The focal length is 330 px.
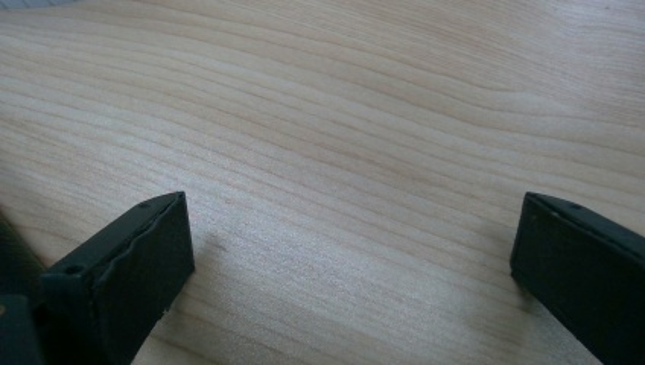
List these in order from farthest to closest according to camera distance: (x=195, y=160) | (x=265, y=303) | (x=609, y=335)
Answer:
(x=195, y=160), (x=265, y=303), (x=609, y=335)

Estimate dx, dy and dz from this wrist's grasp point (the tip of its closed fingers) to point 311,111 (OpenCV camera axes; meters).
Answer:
(-0.013, -0.034, 0.006)

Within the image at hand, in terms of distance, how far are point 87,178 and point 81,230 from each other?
0.059 ft

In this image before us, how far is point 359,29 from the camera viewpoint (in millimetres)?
138

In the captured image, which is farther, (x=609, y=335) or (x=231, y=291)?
(x=231, y=291)

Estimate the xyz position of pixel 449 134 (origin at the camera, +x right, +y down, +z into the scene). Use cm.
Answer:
(4.5, -1.7, 11.4)

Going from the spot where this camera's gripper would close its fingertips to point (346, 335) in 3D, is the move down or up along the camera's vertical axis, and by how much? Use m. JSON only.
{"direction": "down", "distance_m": 0.031}

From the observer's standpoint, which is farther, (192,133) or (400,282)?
(192,133)

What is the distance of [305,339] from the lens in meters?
0.085

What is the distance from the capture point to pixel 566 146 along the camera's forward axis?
11.2 cm

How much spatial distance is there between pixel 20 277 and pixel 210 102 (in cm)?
7.4

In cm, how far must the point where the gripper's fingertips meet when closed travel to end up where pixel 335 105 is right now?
3.7

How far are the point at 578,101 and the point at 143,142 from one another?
157 mm

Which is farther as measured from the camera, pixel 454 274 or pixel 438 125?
pixel 438 125

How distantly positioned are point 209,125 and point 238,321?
0.217 feet

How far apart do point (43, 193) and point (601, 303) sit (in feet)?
0.487

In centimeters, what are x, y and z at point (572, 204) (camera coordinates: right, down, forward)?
(5.6, 0.5, 7.3)

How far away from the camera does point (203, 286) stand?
91 mm

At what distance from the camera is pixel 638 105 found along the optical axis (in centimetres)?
12.0

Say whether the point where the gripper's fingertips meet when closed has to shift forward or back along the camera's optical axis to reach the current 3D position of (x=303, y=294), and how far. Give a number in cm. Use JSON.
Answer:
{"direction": "back", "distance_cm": 2.2}

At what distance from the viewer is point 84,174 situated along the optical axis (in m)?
0.107

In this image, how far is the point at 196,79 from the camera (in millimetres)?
125

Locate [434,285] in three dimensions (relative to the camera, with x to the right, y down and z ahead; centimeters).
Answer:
(3.1, 2.8, 9.1)

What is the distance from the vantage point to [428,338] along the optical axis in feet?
0.280

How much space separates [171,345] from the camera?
0.085 meters

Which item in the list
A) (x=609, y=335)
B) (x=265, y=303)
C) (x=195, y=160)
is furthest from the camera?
(x=195, y=160)

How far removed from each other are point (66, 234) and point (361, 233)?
0.088m
